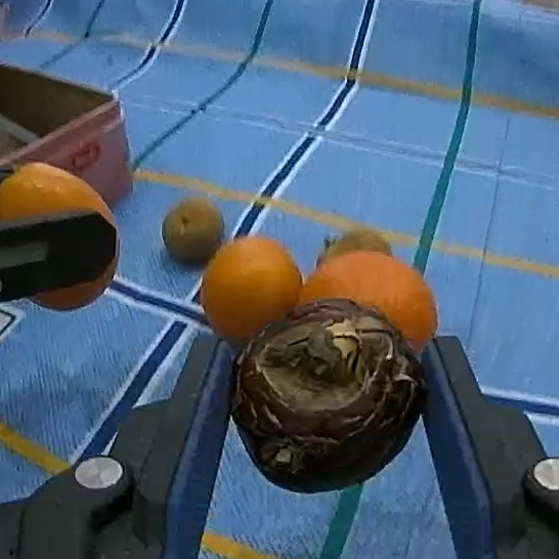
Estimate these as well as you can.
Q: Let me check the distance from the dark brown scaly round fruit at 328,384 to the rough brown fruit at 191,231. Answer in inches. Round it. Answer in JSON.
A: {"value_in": 6}
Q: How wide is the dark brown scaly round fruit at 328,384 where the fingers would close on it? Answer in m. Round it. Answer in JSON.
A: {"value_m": 0.04}
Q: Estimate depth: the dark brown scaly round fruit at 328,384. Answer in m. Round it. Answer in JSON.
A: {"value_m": 0.11}
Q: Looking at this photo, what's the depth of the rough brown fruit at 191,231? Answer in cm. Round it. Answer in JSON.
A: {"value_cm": 25}
